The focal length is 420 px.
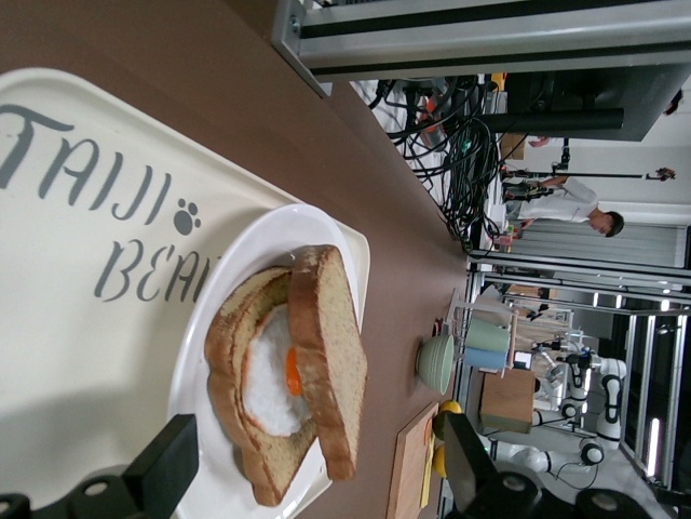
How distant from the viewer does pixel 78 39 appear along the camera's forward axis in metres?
0.17

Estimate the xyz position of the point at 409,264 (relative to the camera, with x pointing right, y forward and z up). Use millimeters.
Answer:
(100, 694, 0)

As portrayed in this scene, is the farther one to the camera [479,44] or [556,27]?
[479,44]

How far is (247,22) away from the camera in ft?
0.85

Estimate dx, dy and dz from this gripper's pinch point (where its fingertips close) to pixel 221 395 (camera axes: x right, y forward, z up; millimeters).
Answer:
(-65, 82, -15)

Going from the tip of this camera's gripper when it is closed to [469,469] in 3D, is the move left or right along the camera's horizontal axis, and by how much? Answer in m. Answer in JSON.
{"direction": "right", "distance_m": 0.044}

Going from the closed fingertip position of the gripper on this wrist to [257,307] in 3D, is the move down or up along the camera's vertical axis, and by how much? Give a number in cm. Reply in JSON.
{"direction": "up", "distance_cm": 3.5}

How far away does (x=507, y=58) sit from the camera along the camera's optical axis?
0.26 meters

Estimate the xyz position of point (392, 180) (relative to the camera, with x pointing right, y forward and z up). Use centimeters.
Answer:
(5.8, 56.3, 11.3)

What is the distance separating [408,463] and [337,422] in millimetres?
595

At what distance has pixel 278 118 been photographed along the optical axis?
30.2cm

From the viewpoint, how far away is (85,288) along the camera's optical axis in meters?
0.18

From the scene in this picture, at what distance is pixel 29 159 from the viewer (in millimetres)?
154

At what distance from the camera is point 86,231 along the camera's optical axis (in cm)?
17.7

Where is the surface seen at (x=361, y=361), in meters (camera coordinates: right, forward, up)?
(0.010, 0.335, -0.078)

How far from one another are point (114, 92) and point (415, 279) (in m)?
0.60

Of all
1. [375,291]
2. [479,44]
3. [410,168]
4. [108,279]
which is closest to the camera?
[108,279]

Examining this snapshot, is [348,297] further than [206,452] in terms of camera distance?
Yes

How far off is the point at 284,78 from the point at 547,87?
0.74m

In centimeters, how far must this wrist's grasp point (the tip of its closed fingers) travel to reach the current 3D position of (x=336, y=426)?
10.8

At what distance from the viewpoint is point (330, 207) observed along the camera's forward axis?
0.40m

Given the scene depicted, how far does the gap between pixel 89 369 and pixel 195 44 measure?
17.2 cm

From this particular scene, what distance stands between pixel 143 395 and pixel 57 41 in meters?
0.16

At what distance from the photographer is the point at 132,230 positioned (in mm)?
198

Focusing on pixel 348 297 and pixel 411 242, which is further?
pixel 411 242

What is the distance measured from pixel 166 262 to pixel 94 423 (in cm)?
8.2

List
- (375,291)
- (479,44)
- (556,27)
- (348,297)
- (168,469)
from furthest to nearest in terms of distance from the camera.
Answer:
(375,291), (348,297), (479,44), (556,27), (168,469)
